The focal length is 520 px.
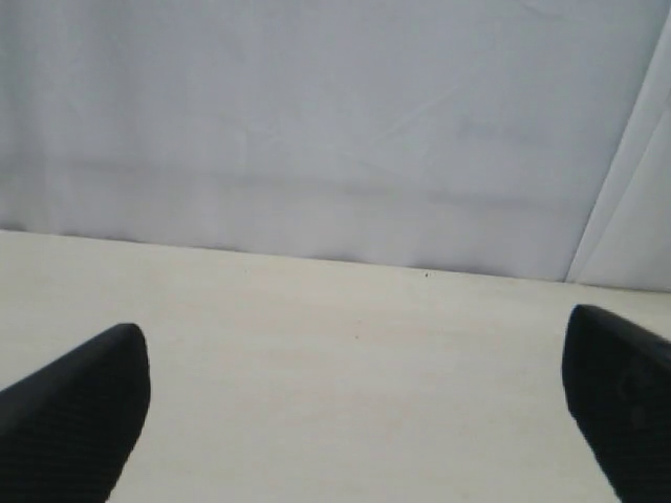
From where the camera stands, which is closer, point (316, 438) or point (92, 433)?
point (92, 433)

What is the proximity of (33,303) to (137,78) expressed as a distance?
335 mm

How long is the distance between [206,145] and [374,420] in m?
0.472

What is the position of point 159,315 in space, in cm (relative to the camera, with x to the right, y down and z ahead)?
(-19.3, 9.5, 57.6)

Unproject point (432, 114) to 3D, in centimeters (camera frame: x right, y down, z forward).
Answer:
(13.2, -15.6, 69.6)

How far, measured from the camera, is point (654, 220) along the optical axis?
718 millimetres

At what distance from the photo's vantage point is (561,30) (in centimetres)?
65.0

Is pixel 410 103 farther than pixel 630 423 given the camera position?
Yes

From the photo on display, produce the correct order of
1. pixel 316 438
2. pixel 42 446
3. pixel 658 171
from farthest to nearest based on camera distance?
pixel 658 171, pixel 316 438, pixel 42 446

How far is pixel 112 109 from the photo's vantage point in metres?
0.742

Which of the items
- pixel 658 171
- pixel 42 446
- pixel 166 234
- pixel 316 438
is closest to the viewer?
pixel 42 446

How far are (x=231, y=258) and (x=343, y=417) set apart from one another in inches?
13.74

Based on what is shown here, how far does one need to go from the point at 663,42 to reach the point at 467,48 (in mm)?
229

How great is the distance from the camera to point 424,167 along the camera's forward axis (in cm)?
72.1

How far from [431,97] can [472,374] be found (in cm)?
36.1

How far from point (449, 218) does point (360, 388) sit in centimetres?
33.4

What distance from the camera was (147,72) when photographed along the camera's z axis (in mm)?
722

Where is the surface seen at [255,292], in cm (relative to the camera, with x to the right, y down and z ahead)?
(-9.9, 7.9, 64.9)

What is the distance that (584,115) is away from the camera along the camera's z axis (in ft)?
2.224

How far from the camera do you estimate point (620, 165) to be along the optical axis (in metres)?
0.688

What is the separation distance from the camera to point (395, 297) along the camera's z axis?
675mm

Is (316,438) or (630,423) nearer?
(630,423)

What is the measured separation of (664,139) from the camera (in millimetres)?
665
